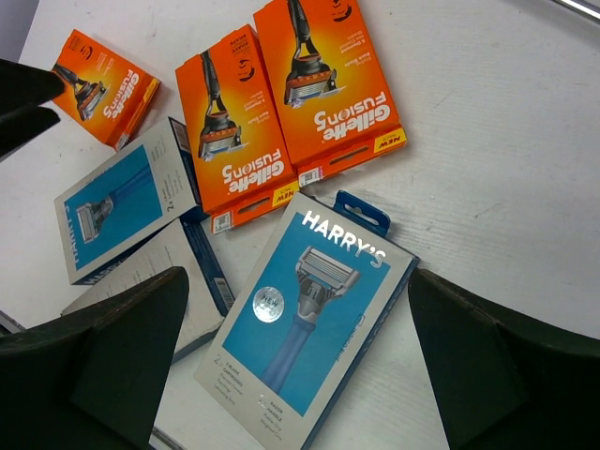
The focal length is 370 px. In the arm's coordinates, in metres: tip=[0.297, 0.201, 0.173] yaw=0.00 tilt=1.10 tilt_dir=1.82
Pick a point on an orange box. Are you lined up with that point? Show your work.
Orange box: pixel (107, 96)
Spot straight below the gripper: (373, 279)
Error right in the picture ≈ -0.320 m
Error up in the picture ≈ 0.222 m
Picture right, in the arm's axes = (cos(yaw), sin(yaw)) = (cos(0.00), sin(0.00)) = (1.000, 0.000)
Picture up, in the arm's axes = (-sin(yaw), cos(yaw)) = (0.000, 1.000)
Move = error right × picture right + error up × picture up = -0.320 × (1.000, 0.000) + 0.222 × (0.000, 1.000) = (-0.320, 0.222) m
Target = tip + move = (0.297, 0.201) + (-0.320, 0.222) = (-0.023, 0.423) m
Length of the move = √((-0.320)² + 0.222²) = 0.389 m
Lined up (within 0.02 m)? 0.389 ≥ 0.02, so no
